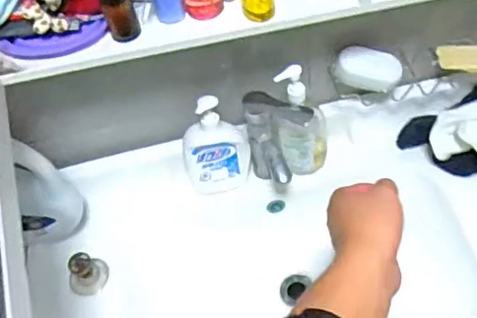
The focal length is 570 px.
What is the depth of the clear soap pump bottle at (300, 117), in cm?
89.5
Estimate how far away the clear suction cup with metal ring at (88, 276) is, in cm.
88.8
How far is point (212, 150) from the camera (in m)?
0.890
